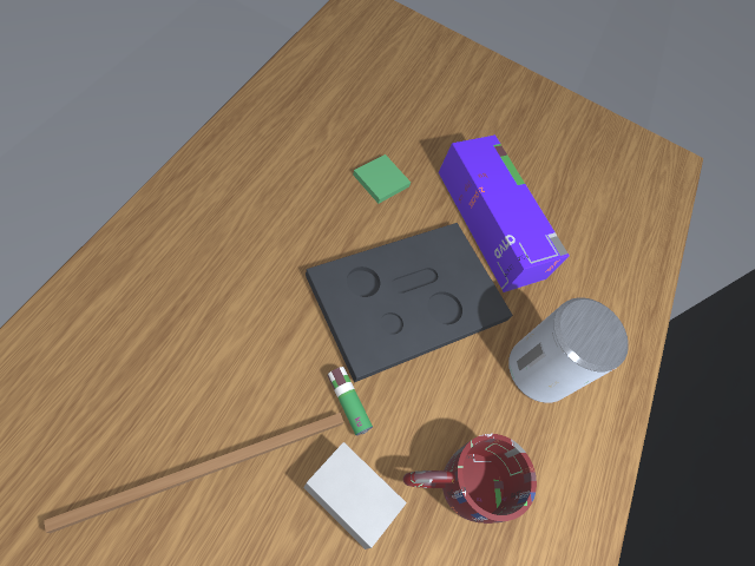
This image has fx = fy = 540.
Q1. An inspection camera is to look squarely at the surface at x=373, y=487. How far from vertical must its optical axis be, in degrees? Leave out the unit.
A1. 0

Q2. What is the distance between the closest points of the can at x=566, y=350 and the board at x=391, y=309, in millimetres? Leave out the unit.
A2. 28

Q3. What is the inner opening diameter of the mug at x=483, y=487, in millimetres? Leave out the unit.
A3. 63

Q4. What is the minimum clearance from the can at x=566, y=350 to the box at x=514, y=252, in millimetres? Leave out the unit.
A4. 61

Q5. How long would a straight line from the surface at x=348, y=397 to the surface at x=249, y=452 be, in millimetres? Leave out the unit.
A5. 102

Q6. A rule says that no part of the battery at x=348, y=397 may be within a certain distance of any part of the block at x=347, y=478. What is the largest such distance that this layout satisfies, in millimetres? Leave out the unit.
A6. 18

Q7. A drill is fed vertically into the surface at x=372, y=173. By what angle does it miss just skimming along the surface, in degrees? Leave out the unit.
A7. 90

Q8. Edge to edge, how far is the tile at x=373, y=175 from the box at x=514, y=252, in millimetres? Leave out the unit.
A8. 48

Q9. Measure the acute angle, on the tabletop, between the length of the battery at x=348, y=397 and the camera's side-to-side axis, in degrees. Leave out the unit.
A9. 63

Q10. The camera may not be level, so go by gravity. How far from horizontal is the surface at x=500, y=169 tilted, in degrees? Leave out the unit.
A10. 0

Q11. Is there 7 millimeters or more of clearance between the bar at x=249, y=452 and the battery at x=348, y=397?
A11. No.

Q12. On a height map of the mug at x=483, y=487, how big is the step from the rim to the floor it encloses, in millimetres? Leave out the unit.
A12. 53

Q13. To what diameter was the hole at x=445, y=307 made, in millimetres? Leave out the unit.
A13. 40

